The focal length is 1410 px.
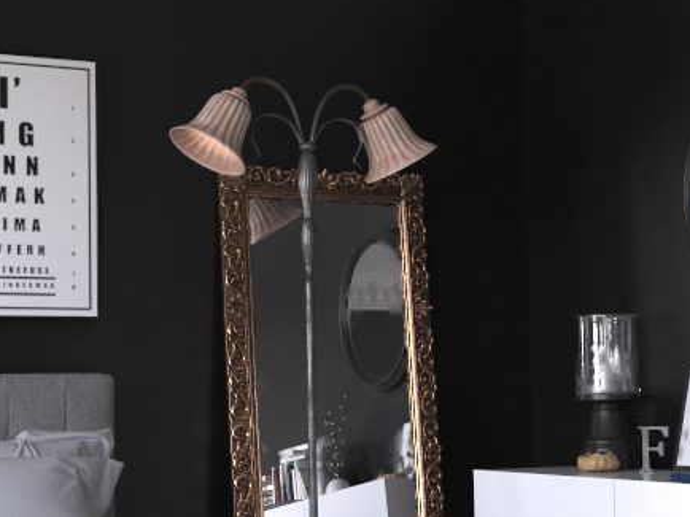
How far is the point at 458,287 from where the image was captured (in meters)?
6.51

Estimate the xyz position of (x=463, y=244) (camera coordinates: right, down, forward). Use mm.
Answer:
(541, -64, 6547)

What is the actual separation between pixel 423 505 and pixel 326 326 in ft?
2.89

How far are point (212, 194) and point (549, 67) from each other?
5.65 feet

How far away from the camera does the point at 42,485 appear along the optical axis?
4843 mm

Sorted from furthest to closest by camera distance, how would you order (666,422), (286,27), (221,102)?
1. (286,27)
2. (666,422)
3. (221,102)

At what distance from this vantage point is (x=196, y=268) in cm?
594

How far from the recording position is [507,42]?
6.77 m

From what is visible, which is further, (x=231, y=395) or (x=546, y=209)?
(x=546, y=209)

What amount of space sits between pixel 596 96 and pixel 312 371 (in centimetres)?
188

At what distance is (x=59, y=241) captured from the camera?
5.63 meters

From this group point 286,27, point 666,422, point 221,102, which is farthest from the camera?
point 286,27

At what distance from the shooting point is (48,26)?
5.76 m

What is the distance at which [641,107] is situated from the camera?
5992mm

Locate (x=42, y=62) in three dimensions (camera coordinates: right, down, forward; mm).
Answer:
(-1228, -793, 5678)

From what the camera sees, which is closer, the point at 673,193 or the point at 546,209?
the point at 673,193

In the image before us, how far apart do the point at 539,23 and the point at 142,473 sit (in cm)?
279

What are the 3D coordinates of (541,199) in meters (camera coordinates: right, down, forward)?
(0.90, -0.27, 6.62)

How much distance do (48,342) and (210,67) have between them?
139cm

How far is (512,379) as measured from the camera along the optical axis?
6.59 meters

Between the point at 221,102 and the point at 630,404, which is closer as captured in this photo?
the point at 221,102

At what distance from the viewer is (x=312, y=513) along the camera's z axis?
5330mm

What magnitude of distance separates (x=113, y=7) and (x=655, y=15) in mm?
2241
